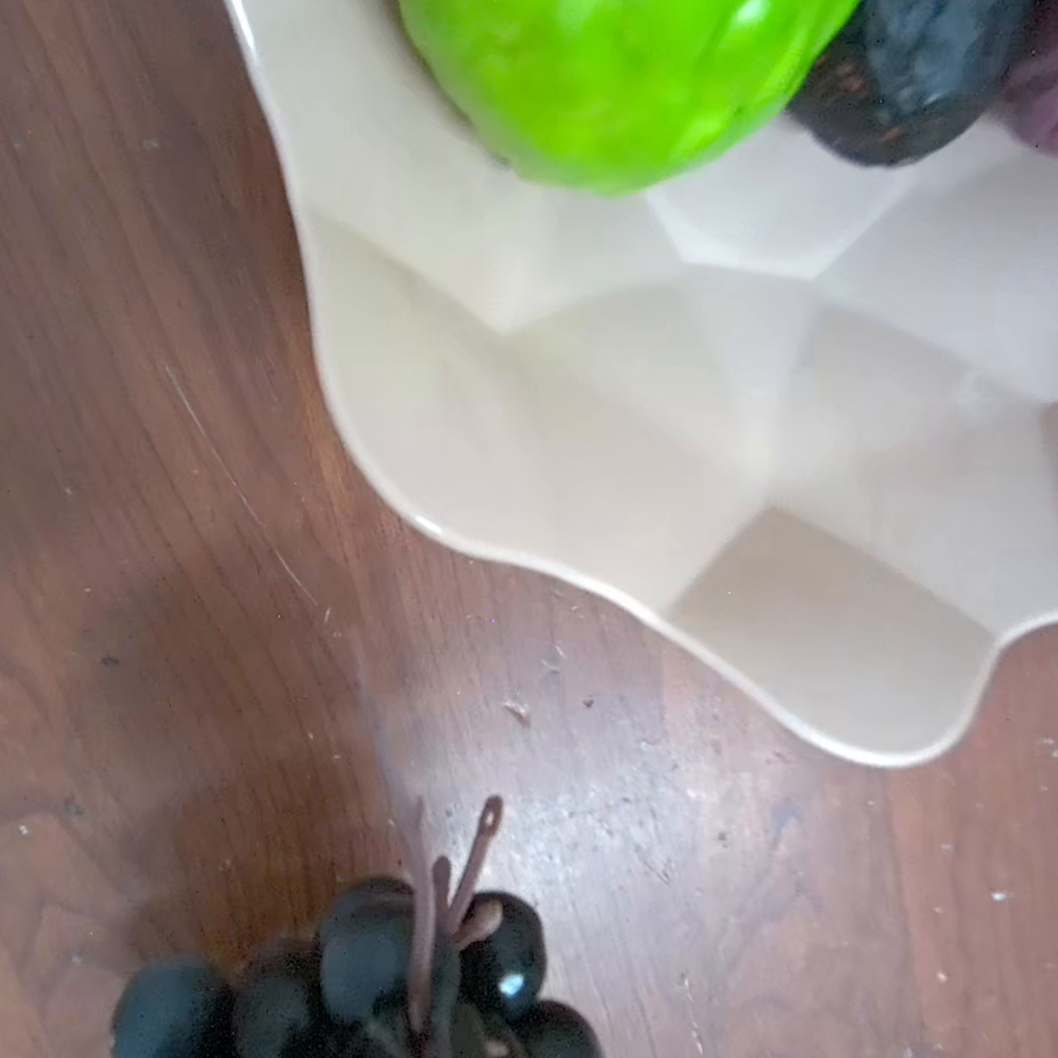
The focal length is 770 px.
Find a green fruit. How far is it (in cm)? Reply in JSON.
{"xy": [618, 27], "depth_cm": 11.1}
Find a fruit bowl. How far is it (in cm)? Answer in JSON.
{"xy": [892, 417], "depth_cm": 17.5}
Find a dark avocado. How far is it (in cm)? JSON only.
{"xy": [907, 75], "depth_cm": 14.2}
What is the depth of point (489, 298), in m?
0.161
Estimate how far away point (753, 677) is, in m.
0.139
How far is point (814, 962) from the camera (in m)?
0.231
